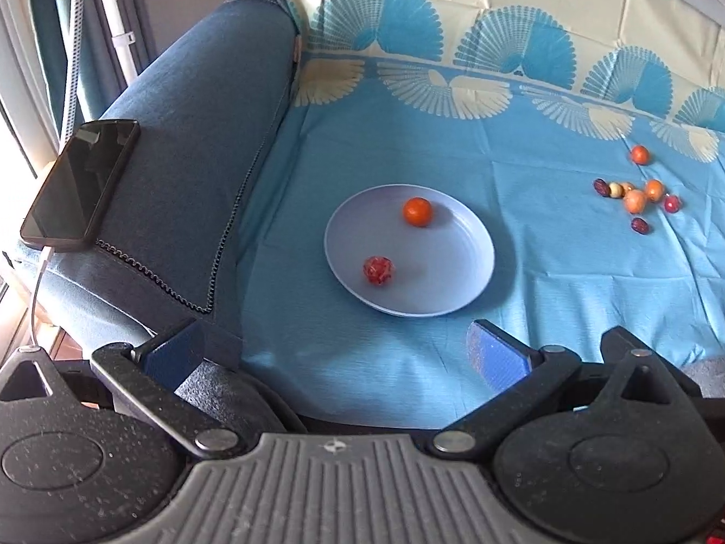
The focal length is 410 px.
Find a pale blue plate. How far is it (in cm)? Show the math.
Position in the image: (445, 263)
Edges: (325, 250), (494, 250)
Size in pixels = 494 - 325 = 169 px
True size ≈ 19.4 cm
Depth = focal length * true size / size in pixels = 410 * 19.4 / 169 = 47.1 cm
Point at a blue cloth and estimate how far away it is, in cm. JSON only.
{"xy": [574, 272], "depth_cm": 44.2}
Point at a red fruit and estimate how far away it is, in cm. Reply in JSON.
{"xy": [378, 270], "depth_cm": 41.9}
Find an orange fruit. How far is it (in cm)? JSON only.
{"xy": [418, 211], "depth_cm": 48.3}
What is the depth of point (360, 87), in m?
0.721
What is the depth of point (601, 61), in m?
0.668
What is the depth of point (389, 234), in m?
0.480
